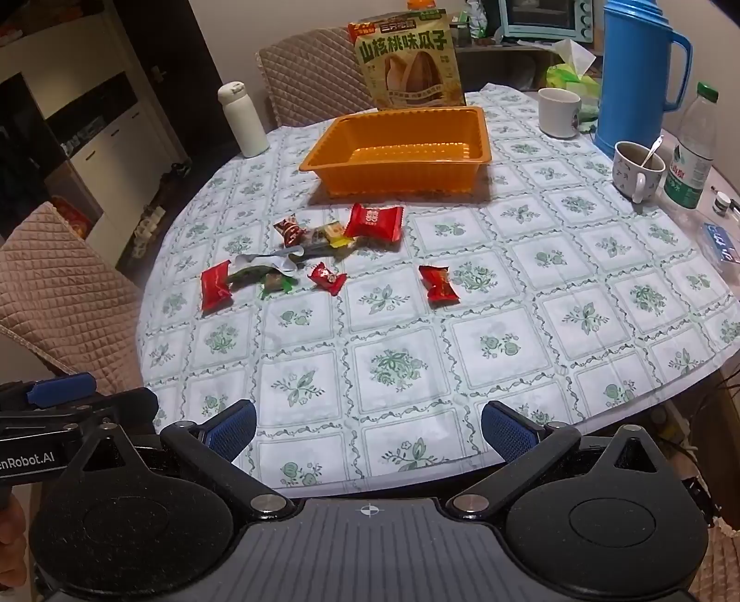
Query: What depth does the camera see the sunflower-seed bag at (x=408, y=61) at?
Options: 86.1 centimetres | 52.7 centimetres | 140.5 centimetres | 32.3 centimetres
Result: 52.7 centimetres
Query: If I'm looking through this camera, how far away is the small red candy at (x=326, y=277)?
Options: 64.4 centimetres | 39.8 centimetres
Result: 39.8 centimetres
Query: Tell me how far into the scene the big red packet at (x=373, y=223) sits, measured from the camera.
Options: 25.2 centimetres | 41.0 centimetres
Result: 41.0 centimetres
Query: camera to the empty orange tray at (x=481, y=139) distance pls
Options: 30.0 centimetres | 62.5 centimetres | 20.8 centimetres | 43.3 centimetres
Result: 43.3 centimetres
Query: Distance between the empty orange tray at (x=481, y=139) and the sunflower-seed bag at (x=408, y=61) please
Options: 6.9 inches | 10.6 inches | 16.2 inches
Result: 10.6 inches
